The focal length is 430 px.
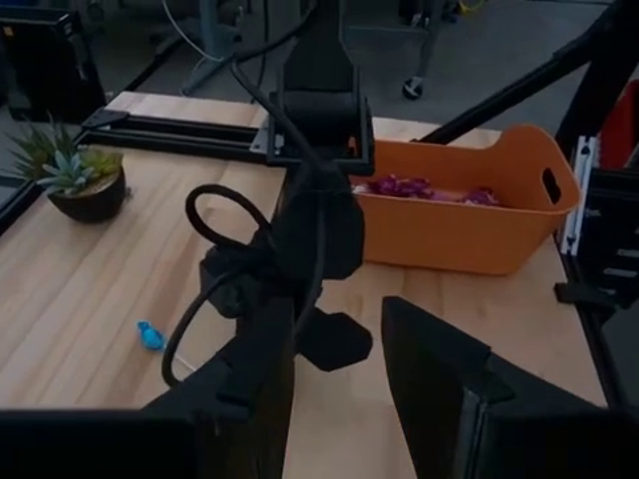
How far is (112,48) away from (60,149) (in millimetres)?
2940

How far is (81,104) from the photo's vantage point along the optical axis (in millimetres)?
2216

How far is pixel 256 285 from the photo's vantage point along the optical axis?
0.331 metres

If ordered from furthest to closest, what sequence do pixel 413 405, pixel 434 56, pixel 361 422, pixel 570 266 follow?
1. pixel 434 56
2. pixel 570 266
3. pixel 361 422
4. pixel 413 405

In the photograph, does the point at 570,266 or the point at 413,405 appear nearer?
the point at 413,405

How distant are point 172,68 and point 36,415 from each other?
3.063 m

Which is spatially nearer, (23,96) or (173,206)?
(173,206)

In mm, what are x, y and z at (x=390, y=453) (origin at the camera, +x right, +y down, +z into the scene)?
(62, 188, 381)

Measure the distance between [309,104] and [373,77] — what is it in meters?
2.560

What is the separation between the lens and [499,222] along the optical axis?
45.7 cm

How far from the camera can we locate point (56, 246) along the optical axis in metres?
0.532

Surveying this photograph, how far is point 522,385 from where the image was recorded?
0.064m

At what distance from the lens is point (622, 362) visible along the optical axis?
1397 millimetres

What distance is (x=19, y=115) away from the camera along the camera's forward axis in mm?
2275

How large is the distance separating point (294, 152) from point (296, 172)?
1.7cm

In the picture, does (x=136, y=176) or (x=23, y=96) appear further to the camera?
(x=23, y=96)

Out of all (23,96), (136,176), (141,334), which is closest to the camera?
(141,334)

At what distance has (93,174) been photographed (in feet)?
1.695

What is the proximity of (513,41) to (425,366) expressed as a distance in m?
3.716

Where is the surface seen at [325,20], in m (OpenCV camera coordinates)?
(0.004, -0.166, 0.328)

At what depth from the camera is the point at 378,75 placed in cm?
273.4

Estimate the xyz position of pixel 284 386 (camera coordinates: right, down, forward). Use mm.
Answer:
(-7, 29, 84)

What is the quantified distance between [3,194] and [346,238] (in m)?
2.173
